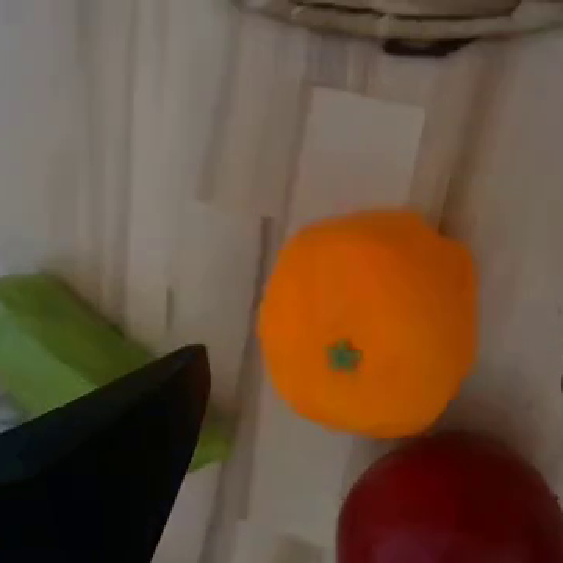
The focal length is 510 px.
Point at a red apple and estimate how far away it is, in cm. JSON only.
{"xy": [449, 502], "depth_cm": 15.2}
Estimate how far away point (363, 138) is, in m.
0.18
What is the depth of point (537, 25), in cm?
15.0
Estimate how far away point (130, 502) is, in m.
0.07
